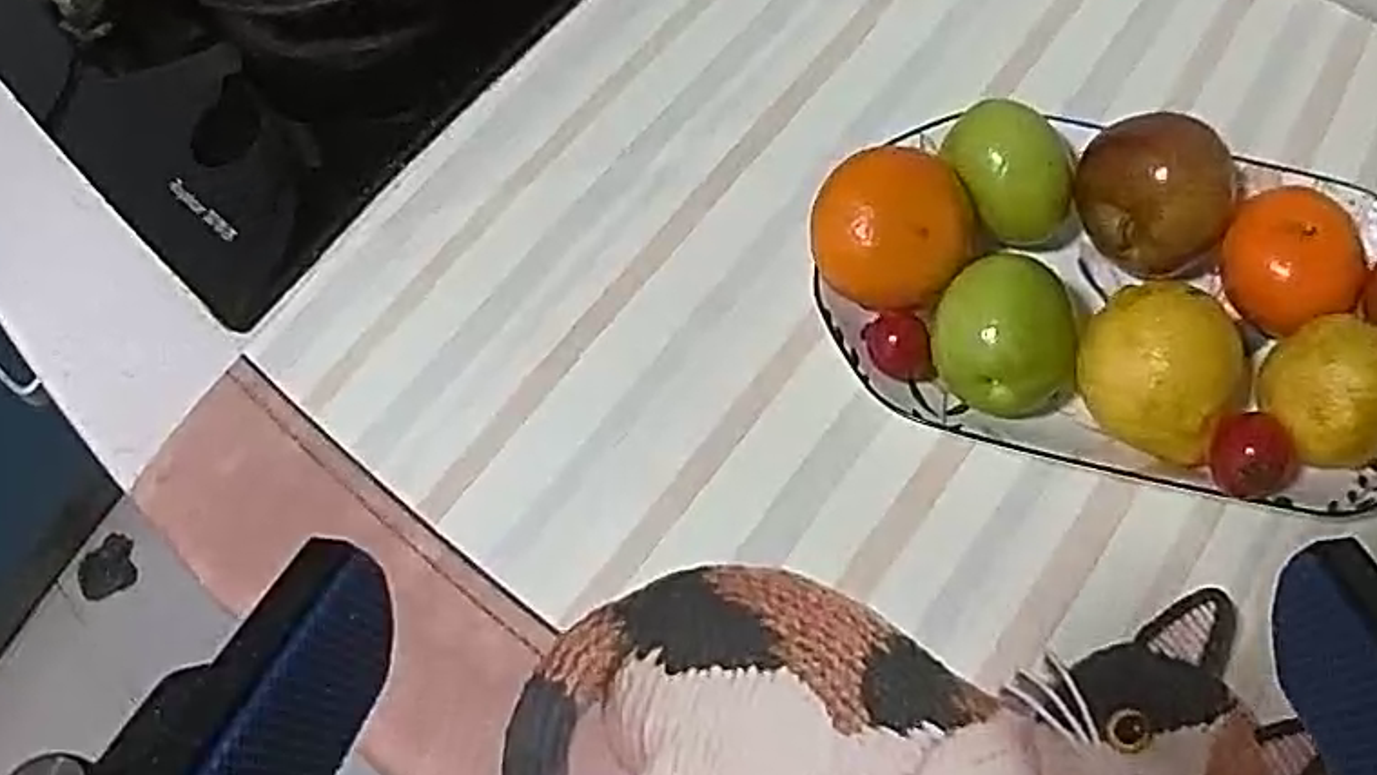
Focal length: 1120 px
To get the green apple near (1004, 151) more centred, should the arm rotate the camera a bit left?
no
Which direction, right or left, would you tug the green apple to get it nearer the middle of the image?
left
